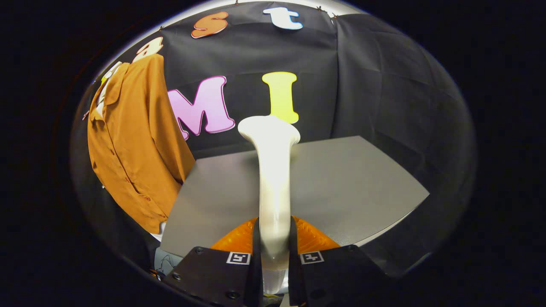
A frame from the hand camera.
**Question:** Pixel (353,202) or pixel (216,149), which one's closer?
**Answer:** Pixel (353,202) is closer to the camera.

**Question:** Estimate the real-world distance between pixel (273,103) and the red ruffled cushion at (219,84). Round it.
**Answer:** The camera can't see the red ruffled cushion from here.

**Question:** am i right that pixel (328,91) is further from camera than the grey table at (349,183)
Answer yes or no.
**Answer:** Yes

**Question:** which is nearer, pixel (317,82) or pixel (204,70)
**Answer:** Pixel (204,70) is closest.

